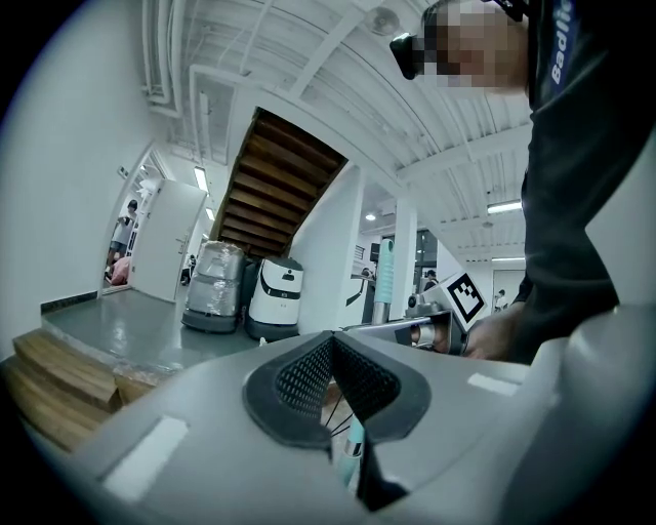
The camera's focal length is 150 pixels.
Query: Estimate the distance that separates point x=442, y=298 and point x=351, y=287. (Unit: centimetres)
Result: around 177.2 cm
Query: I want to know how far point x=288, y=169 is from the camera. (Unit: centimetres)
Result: around 187.9 cm
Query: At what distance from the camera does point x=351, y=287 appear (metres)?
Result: around 1.907 m
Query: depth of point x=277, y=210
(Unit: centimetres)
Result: around 227.7 cm
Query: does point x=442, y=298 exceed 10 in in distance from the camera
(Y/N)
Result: N
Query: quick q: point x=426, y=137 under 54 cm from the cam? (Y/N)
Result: N
